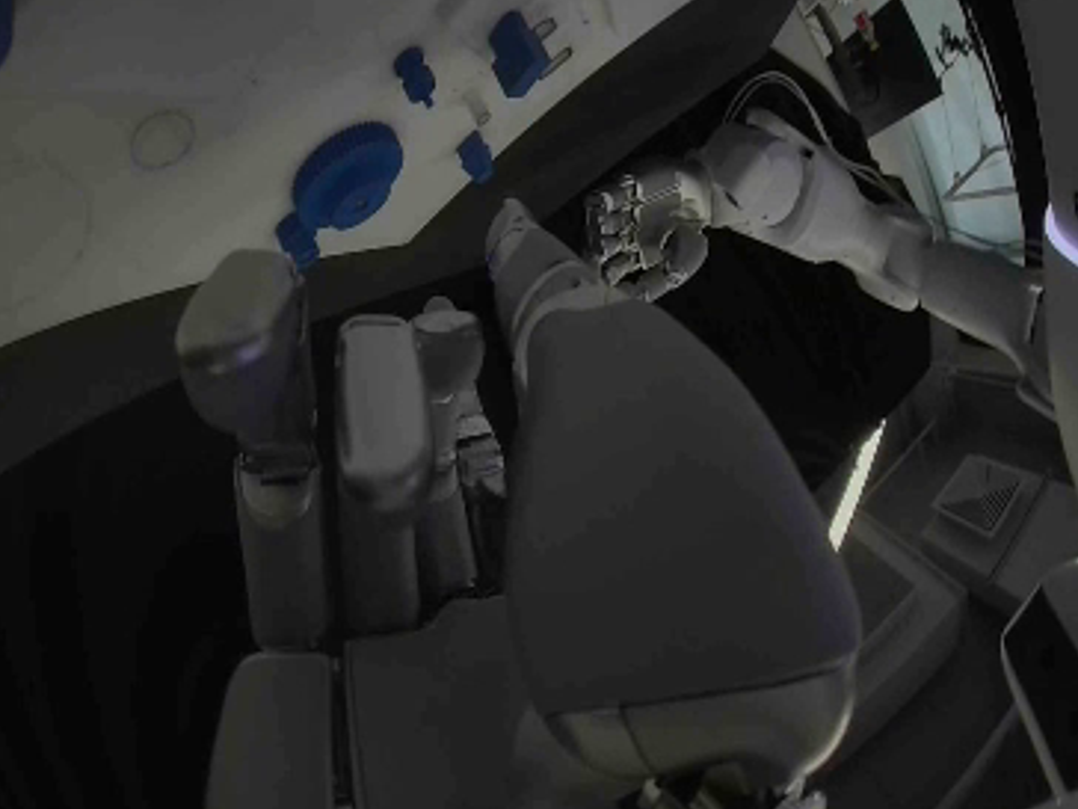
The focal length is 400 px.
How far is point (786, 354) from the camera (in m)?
1.037
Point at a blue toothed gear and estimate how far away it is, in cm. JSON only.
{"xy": [347, 179], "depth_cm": 17.1}
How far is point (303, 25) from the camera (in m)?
0.097
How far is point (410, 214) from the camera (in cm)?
28.9
